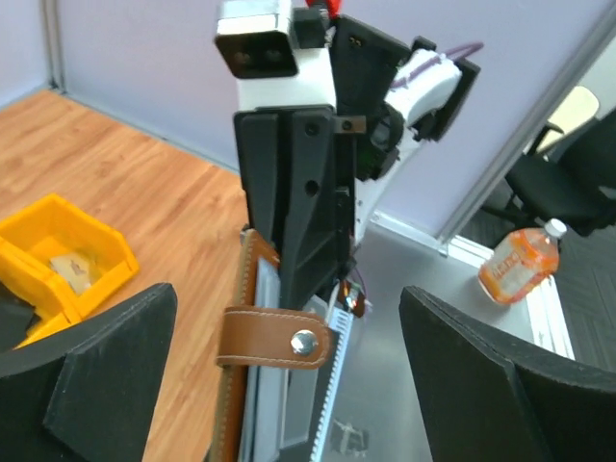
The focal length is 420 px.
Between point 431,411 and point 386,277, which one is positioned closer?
point 431,411

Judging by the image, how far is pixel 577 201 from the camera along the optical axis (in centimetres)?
229.0

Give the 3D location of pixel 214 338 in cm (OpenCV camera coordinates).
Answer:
(-14.8, 16.8, 64.2)

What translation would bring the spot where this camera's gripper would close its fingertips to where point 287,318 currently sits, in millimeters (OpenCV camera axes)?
(1, 13, 8)

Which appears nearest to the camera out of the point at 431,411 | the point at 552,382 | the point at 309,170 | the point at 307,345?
the point at 552,382

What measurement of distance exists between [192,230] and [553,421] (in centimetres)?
76.4

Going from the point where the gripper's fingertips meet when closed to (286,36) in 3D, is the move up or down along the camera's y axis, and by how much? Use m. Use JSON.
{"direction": "up", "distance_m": 0.119}

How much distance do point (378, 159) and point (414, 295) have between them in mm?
254

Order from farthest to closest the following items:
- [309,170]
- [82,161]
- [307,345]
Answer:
[82,161], [309,170], [307,345]

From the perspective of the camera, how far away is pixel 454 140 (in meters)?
0.85

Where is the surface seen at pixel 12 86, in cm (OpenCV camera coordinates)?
(-66.1, -32.4, 88.6)

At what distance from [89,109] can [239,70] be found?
871 millimetres

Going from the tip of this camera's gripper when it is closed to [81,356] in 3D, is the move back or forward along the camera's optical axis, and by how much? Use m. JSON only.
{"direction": "back", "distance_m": 0.064}

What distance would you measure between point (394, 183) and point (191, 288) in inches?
20.15

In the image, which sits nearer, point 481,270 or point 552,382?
point 552,382

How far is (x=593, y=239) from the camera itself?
3.09 m

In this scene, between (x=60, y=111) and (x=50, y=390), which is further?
(x=60, y=111)

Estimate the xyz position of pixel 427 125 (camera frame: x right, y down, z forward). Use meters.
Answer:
(0.161, -0.142, 0.571)

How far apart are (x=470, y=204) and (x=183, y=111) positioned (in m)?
0.69

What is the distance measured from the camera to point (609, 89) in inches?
128.39

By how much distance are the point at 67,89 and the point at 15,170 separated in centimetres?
37.5

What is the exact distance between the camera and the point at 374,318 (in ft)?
2.54

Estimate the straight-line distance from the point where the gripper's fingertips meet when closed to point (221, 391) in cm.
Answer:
5.0

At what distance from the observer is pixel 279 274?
21.5 cm

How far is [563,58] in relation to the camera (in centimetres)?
71.3

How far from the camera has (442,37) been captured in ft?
2.42

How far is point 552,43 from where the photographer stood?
704mm
